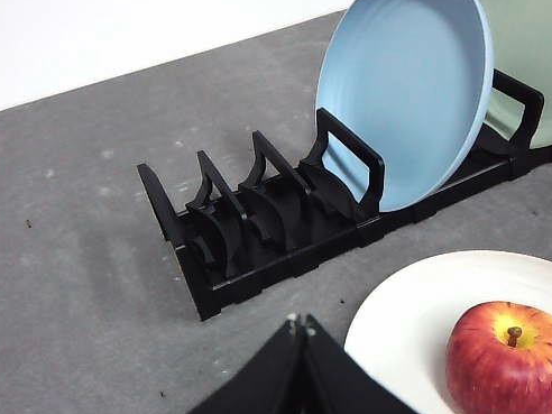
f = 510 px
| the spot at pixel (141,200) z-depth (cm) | 52.0 |
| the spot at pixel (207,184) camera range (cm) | 45.1 |
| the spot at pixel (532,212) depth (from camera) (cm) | 43.3 |
